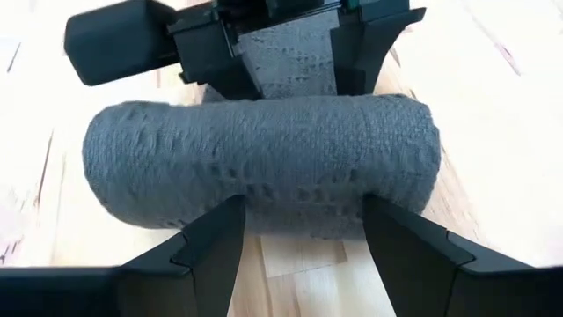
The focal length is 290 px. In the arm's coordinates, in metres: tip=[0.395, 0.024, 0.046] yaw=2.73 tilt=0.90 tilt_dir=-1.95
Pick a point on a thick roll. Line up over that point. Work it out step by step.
Thick roll: at (264, 172)
Where the gripper would land: (309, 208)
Gap right in the picture ≈ -0.016 m
Gap up in the picture ≈ 0.008 m
Picture right, in the arm's axes = (cos(yaw), sin(yaw)) = (cos(2.73), sin(2.73)) = (-0.916, 0.400)
Picture up, in the arm's axes = (-sin(yaw), cos(yaw)) = (-0.400, -0.916)
Move = gap right × picture right + gap up × picture up = -0.016 × (-0.916, 0.400) + 0.008 × (-0.400, -0.916) = (0.011, -0.014) m
New position = tip + move = (0.395, 0.024) + (0.011, -0.014) = (0.406, 0.010) m
Length of the move = √(0.011² + (-0.014)²) = 0.018 m
Lined up already (within 0.02 m)? 0.018 < 0.02, so yes
